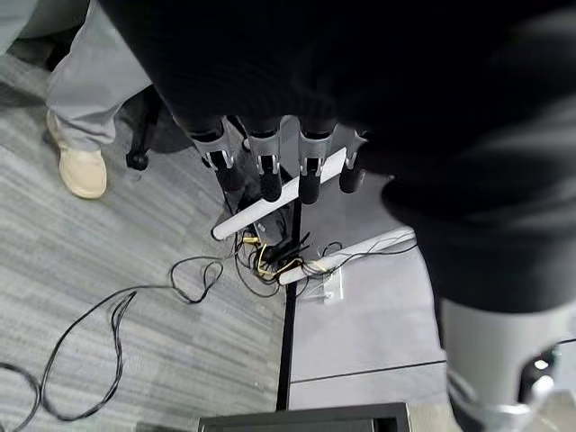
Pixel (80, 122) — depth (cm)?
Pixel (80, 122) sits about 66.9 cm away.
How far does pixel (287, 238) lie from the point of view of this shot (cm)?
Its depth is about 125.9 cm.
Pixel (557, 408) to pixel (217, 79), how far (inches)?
I'd say 14.9 in.
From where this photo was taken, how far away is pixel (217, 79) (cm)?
7.0 cm or so.
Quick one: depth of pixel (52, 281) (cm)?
The depth is 57.9 cm.
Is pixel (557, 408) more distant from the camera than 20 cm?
yes
